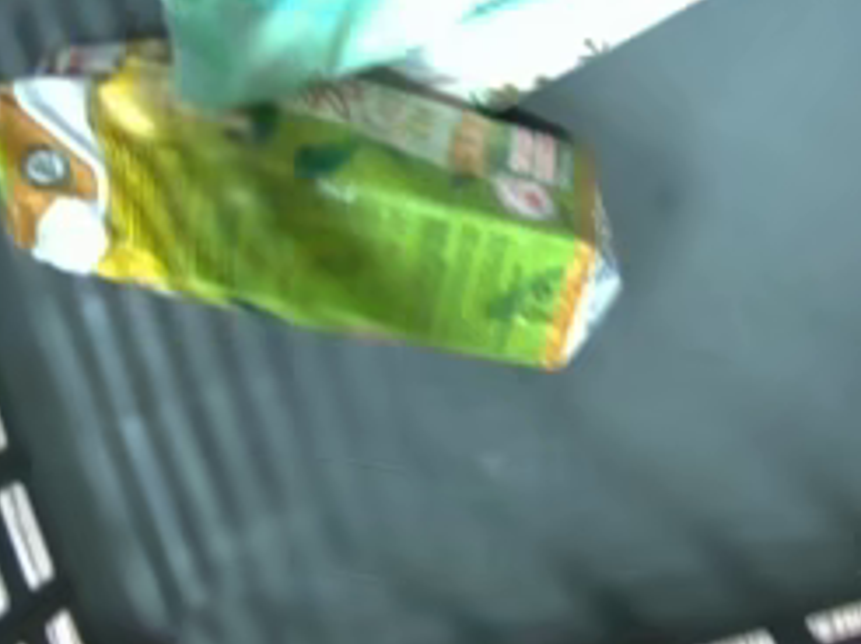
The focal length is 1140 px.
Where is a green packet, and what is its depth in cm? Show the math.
Position in the image: (372, 211)
Endpoints: (279, 315), (320, 84)
Size in the image = √((320 - 279)² + (315 - 84)²) = 235 px
True size ≈ 5.2 cm
Distance = focal length · true size / size in the image = 1140 · 5.2 / 235 = 25.2 cm
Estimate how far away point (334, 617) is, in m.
0.316
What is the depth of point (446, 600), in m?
0.316
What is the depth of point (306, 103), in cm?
24.0
